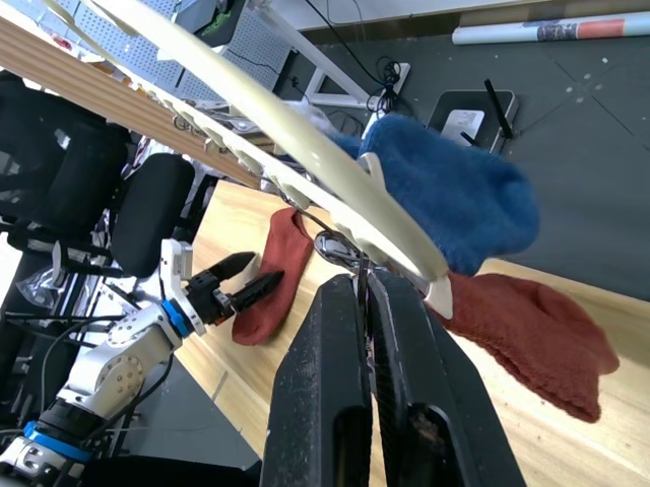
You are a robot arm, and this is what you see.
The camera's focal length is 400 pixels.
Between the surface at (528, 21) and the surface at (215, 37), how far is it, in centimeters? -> Approx. 84.8 centimeters
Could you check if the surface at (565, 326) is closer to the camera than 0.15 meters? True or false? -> False
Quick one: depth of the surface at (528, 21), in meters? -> Approx. 1.081 meters
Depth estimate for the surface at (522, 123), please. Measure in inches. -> Approx. 40.8 inches
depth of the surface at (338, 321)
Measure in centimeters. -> Approx. 7.3 centimeters
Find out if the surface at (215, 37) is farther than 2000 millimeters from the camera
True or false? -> False
